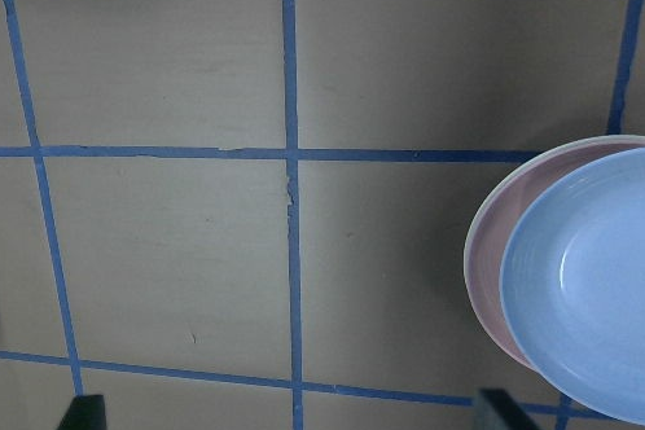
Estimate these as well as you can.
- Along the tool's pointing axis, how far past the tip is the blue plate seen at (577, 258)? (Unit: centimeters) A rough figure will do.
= 32
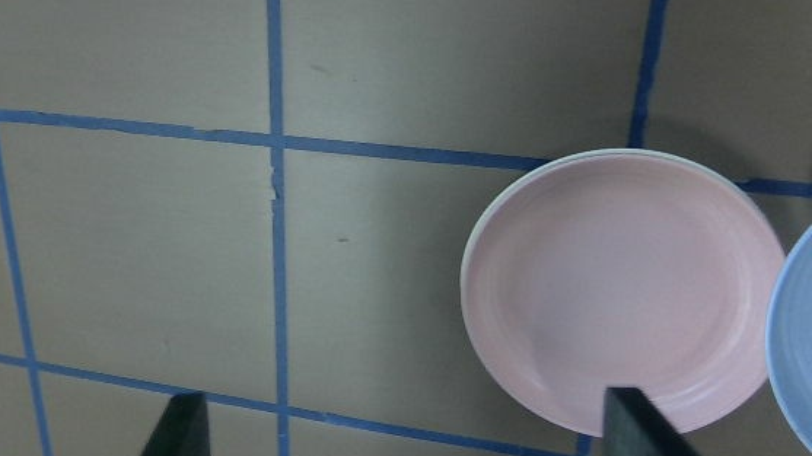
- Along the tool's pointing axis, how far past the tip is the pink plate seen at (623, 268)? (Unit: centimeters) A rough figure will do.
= 29
